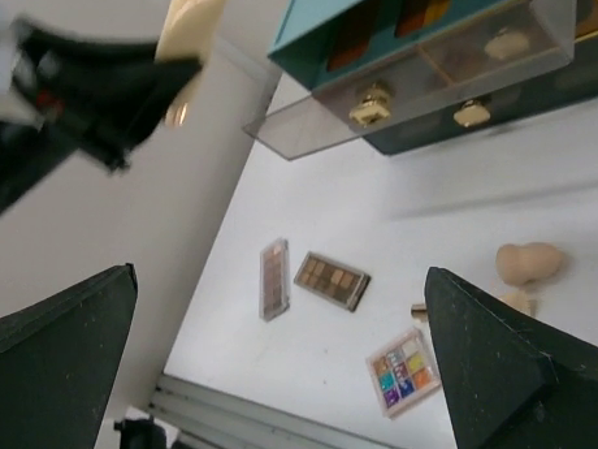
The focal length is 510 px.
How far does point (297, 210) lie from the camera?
0.837 m

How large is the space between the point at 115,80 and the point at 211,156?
0.761 meters

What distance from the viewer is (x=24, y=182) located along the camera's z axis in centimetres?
32.9

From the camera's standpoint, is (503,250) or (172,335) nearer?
(503,250)

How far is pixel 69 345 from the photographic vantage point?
0.108 meters

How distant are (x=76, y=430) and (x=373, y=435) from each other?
0.473 m

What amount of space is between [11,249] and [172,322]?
1.029ft

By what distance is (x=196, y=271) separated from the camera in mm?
1032

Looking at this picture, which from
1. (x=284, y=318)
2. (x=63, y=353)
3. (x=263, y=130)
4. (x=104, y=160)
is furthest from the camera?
(x=284, y=318)

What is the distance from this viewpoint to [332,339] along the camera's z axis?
25.24 inches

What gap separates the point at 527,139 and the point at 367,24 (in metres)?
0.233

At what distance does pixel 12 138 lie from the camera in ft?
1.016

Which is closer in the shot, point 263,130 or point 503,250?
point 503,250

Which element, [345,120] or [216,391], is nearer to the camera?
[345,120]

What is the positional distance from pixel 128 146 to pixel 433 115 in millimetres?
397

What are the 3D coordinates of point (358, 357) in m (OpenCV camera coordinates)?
(0.069, 0.154, 0.598)

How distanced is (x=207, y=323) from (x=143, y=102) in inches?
22.86

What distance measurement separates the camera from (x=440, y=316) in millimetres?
135

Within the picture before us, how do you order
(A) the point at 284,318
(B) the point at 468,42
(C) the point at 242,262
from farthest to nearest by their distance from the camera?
(C) the point at 242,262 > (A) the point at 284,318 > (B) the point at 468,42

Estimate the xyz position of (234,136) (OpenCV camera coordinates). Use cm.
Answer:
(-14.3, -19.7, 113.3)

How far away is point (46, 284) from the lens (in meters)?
0.850

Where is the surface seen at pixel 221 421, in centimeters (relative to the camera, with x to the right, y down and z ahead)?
(-11.1, 28.0, 73.1)

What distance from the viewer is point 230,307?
0.846 meters
